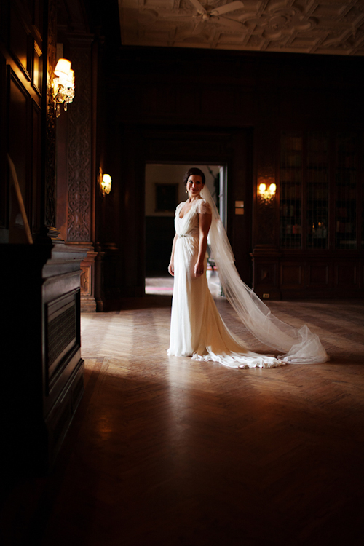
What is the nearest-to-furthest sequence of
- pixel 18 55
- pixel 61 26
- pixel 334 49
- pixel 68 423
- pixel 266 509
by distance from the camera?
pixel 266 509, pixel 68 423, pixel 18 55, pixel 61 26, pixel 334 49

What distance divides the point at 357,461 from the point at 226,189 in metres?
7.45

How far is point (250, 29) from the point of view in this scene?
744cm

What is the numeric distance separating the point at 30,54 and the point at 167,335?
301cm

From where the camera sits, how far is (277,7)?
6805mm

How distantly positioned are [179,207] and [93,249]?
2.88m

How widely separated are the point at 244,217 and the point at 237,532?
25.5ft

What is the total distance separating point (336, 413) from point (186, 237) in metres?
2.01

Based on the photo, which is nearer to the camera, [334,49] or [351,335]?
[351,335]

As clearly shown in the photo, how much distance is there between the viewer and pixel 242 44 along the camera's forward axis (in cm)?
797

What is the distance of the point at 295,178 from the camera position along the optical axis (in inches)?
340

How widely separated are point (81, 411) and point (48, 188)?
1.92 metres

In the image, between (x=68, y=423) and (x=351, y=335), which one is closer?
(x=68, y=423)

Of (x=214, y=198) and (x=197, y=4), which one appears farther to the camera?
(x=214, y=198)

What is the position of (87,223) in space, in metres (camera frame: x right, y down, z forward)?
(-1.55, -0.82, 6.33)

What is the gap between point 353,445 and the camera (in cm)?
183

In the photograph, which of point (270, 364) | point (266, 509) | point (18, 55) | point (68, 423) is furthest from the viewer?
point (270, 364)

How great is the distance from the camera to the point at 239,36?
770 centimetres

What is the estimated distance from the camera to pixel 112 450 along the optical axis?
5.76ft

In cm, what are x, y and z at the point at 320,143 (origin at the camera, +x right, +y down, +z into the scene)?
(313, -292, 867)

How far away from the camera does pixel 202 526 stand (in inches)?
49.9

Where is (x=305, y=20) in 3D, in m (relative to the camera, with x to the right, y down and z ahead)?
(2.31, -4.72, 7.18)

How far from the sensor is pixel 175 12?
22.7ft
